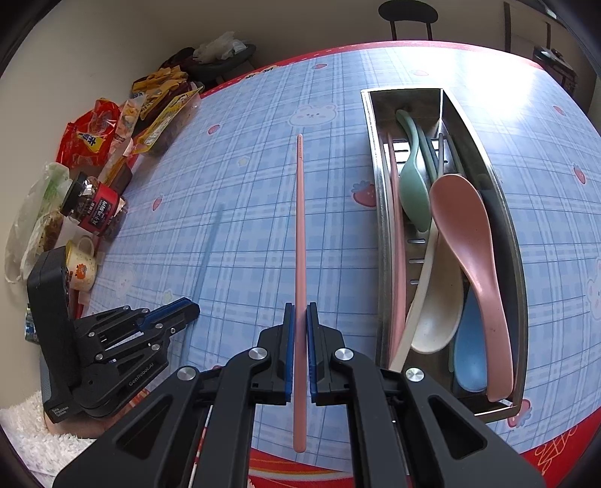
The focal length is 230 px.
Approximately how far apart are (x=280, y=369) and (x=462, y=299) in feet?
0.39

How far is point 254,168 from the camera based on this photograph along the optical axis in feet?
0.85

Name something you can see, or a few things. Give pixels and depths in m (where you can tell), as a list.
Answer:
- white spoon [437,307]: 0.124 m
- green spoon [413,187]: 0.146 m
- steel utensil tray [379,210]: 0.141 m
- jar [95,208]
- dark stool [407,14]
- blue spoon [469,345]: 0.104 m

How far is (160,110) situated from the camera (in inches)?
24.05

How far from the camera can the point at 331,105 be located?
0.852 ft

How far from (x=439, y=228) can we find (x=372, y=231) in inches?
2.29

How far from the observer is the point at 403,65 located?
0.831ft

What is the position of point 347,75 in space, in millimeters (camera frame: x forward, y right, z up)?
(282, 76, 274)

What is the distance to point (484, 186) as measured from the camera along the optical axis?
0.415ft

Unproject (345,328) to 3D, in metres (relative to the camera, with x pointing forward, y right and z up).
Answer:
(0.158, 0.033, -0.057)

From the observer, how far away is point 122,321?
0.15 metres

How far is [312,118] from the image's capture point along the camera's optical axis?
0.857ft

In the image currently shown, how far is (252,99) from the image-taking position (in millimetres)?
344

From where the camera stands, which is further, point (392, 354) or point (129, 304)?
point (129, 304)

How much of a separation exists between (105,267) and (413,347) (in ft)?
1.64

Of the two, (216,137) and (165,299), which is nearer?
(165,299)

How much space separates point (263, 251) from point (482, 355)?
7.58 inches

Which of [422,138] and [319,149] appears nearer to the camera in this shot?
[422,138]
